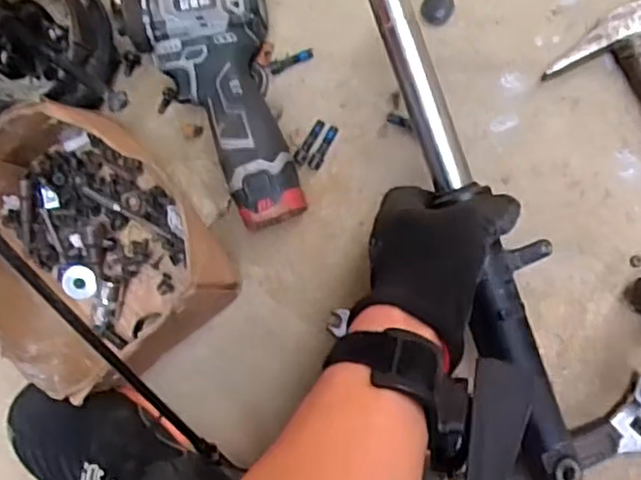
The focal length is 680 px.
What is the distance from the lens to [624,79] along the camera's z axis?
0.49 meters

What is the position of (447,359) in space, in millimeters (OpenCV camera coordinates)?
(65, 61, 344)

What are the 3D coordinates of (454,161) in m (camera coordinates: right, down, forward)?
(0.089, -0.053, 0.447)

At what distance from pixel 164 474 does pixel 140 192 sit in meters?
0.22

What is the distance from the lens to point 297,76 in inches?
21.26

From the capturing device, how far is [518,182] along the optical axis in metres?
0.52

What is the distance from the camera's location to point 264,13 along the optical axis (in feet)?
1.77

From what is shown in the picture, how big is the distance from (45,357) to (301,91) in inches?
11.25

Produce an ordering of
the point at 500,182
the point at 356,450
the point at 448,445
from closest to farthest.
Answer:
1. the point at 356,450
2. the point at 448,445
3. the point at 500,182

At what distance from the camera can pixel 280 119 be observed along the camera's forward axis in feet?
1.77

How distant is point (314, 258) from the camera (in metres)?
0.53

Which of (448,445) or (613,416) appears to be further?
(613,416)

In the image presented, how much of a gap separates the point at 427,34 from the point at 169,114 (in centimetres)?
21.8

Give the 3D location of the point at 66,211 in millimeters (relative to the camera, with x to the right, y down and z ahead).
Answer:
(-209, -23, 561)

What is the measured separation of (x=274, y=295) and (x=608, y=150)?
279 millimetres

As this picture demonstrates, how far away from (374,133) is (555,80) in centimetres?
14.2

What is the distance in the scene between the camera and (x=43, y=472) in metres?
0.52

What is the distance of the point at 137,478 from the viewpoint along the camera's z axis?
46.7 cm

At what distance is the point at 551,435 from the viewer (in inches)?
17.53

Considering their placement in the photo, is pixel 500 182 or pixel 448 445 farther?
pixel 500 182

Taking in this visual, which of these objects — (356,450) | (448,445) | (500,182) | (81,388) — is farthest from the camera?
(500,182)

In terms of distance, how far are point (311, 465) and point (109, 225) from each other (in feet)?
1.15

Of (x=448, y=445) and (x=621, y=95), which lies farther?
(x=621, y=95)
